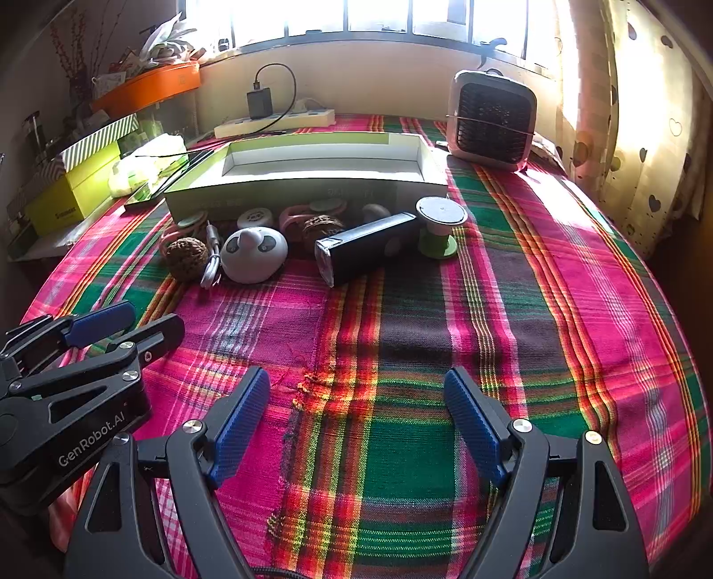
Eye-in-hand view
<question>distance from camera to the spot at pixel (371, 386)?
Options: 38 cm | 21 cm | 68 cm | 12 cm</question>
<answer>12 cm</answer>
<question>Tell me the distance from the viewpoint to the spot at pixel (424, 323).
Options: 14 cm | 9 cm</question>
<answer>14 cm</answer>
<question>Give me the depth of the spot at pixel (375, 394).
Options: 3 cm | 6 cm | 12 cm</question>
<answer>12 cm</answer>
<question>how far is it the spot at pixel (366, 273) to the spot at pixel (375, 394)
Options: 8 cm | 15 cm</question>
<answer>8 cm</answer>
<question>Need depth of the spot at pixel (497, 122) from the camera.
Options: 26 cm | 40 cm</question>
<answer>26 cm</answer>
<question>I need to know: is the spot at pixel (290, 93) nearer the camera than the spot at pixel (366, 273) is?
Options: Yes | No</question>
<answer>No</answer>
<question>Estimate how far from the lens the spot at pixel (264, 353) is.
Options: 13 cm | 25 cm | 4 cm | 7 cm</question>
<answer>13 cm</answer>
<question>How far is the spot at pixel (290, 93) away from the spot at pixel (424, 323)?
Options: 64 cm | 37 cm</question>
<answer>64 cm</answer>
